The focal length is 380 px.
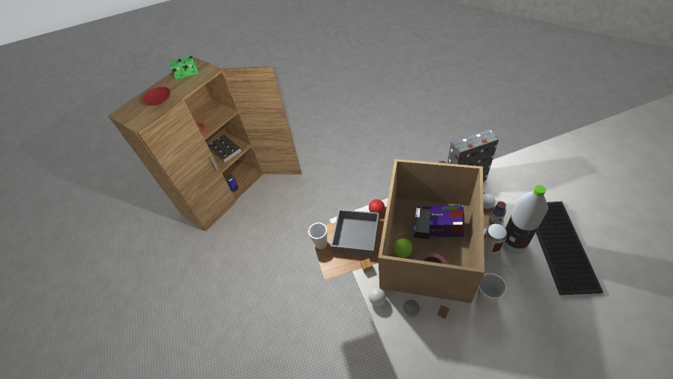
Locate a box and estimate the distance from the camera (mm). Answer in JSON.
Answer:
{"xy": [422, 223], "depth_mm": 1312}

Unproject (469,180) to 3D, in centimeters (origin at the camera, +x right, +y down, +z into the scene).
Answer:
(47.4, -3.3, 136.5)

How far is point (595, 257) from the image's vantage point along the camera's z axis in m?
1.30

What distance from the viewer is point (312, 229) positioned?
1404 millimetres

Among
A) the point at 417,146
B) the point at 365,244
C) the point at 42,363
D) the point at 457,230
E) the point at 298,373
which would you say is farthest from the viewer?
the point at 417,146

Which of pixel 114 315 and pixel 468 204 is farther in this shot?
pixel 114 315

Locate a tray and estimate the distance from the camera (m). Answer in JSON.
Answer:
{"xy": [355, 233], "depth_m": 1.456}

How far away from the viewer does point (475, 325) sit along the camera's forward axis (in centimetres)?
120.3

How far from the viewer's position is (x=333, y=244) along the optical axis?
1.41 m

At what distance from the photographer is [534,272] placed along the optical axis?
129.0cm

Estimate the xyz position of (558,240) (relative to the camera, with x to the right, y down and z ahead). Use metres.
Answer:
(0.772, 0.176, 1.335)

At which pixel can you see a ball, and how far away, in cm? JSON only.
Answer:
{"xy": [377, 297], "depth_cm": 123.9}

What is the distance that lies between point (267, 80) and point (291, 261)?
3.404 feet

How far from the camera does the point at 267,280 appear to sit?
7.238 ft

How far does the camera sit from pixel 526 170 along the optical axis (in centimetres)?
155.9

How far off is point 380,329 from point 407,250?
27.7 cm

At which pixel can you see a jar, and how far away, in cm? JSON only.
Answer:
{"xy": [494, 239], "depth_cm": 126.3}

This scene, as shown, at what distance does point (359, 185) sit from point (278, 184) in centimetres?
56.0

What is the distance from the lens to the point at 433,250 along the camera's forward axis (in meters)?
1.38

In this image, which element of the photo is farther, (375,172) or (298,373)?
(375,172)

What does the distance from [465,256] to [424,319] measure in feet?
0.91
